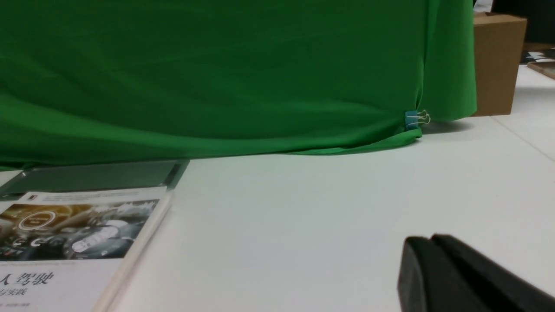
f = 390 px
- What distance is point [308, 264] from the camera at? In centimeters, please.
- About 38.9 centimeters.
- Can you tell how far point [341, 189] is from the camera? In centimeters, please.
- About 51.7 centimeters.
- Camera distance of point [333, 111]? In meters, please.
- About 0.615 meters.
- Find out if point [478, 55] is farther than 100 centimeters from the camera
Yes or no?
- No.
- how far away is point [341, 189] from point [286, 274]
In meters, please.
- About 0.174 meters.
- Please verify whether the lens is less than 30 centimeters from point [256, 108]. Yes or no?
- No.
